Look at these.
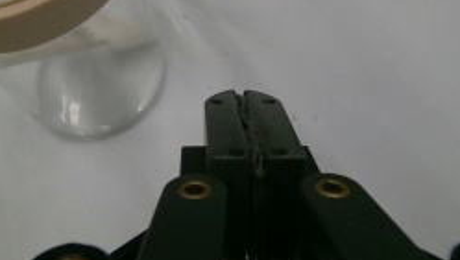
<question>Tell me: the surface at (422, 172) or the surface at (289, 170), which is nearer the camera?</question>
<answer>The surface at (289, 170)</answer>
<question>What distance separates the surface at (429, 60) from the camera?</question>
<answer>About 20.8 cm</answer>
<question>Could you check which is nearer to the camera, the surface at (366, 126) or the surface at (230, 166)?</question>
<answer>The surface at (230, 166)</answer>
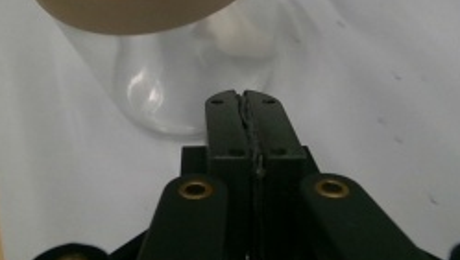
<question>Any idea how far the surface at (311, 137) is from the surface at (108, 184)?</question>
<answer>About 8.7 cm</answer>
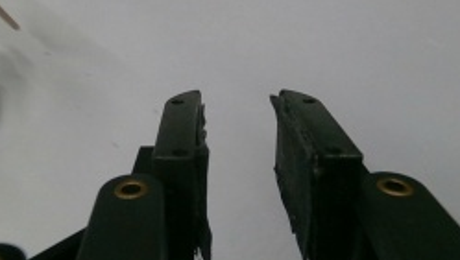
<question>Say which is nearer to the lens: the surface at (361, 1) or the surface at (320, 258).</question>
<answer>The surface at (320, 258)</answer>
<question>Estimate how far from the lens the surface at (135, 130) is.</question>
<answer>About 21.2 cm</answer>
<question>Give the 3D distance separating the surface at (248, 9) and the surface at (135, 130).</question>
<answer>About 10.0 cm</answer>
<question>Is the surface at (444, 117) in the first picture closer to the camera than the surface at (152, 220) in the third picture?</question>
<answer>No</answer>
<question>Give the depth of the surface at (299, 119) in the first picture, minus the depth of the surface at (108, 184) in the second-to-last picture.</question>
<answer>3.0 cm</answer>
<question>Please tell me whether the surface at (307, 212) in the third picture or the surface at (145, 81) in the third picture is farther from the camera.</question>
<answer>The surface at (145, 81) in the third picture</answer>
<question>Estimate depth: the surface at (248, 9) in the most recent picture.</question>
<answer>About 24.0 cm</answer>
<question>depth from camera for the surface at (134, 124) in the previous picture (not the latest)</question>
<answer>About 17.8 cm</answer>
